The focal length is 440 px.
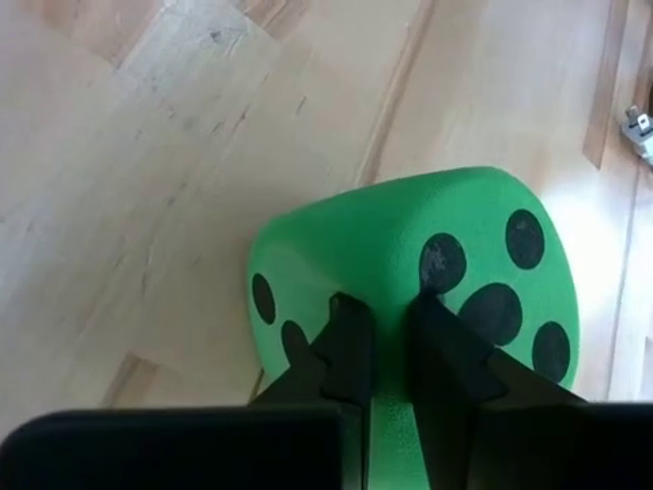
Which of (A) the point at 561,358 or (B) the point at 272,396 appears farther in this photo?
(A) the point at 561,358

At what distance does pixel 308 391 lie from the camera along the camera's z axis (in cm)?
6.2

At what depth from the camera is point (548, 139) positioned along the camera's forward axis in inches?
8.28

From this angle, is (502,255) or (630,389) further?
(630,389)

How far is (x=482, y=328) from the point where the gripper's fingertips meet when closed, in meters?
0.022

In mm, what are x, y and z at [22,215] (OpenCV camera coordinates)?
(-75, -7, 114)

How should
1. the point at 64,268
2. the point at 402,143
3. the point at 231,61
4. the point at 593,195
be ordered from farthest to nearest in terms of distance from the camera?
the point at 593,195
the point at 402,143
the point at 231,61
the point at 64,268

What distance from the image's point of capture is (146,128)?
0.419 ft

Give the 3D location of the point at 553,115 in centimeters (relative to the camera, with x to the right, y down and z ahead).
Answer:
(11.3, -6.5, 21.3)

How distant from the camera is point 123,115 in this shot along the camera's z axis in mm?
125

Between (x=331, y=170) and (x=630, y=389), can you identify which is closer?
(x=331, y=170)

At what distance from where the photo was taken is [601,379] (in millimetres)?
219

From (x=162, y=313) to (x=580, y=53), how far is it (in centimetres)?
24.1

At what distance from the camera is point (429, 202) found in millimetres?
107

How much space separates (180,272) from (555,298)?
0.109 meters

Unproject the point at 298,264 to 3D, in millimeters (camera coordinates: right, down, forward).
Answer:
(-7, 5, 117)

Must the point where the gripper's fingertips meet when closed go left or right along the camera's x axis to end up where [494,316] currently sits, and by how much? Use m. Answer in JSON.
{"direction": "right", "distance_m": 0.026}

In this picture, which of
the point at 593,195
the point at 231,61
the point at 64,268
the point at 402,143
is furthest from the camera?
the point at 593,195

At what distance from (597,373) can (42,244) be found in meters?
0.244

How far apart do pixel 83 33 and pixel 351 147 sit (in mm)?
85

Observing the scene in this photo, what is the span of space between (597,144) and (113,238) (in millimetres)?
237

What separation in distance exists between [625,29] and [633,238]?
12.6cm

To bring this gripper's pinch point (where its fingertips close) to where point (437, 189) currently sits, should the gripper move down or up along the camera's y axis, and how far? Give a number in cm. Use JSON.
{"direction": "up", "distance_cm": 3.2}

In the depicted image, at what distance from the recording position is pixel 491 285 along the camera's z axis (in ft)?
0.377

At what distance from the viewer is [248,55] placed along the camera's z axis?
0.143 metres

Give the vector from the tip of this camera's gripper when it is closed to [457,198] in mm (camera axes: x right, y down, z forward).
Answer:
(16, -30, 3)

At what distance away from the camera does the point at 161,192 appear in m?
0.128
